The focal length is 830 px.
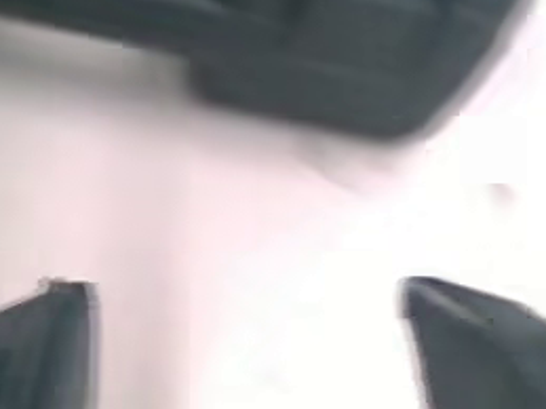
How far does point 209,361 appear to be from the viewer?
179 mm

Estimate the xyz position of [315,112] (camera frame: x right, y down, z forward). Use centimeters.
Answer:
(1.0, -2.3, 20.6)

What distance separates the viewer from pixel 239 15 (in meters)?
0.18

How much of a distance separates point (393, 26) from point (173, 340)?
0.08 meters

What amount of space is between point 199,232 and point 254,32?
0.158 feet

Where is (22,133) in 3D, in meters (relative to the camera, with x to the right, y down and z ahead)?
(-0.060, -0.017, 0.192)

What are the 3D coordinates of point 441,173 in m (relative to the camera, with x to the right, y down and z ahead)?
(0.044, -0.008, 0.227)

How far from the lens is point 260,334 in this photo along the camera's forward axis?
18.6 cm

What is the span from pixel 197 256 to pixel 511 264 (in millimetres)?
82

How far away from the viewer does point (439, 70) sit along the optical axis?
0.19 m

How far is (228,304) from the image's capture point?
0.616 feet

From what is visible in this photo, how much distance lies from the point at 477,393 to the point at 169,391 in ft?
0.33

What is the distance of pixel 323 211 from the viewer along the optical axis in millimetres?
209

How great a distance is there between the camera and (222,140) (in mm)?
210

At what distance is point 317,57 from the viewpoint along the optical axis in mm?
188

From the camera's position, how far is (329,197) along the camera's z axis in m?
0.21
